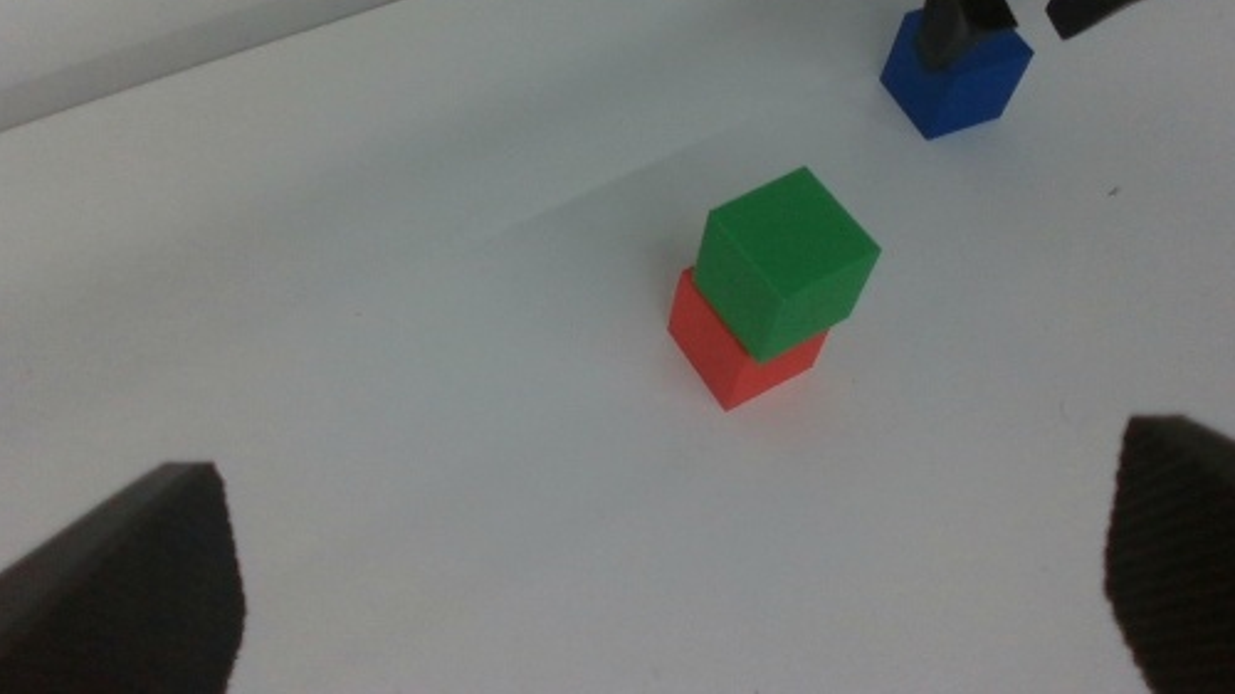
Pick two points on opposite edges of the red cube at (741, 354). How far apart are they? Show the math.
Real size ≈ 6.1 cm
Endpoints: (669, 320), (791, 378)
Size in pixels = sqrt((791 - 669)^2 + (378 - 320)^2) = 135 px
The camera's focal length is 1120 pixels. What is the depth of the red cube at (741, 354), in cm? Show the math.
Depth = focal length * real size / size in pixels = 1120 * 6.1 / 135 = 50.6 cm
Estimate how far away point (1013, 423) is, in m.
0.507
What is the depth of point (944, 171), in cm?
59.1
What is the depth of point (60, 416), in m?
0.464
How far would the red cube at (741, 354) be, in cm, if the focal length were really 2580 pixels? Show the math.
Depth = focal length * real size / size in pixels = 2580 * 6.1 / 135 = 116.6 cm
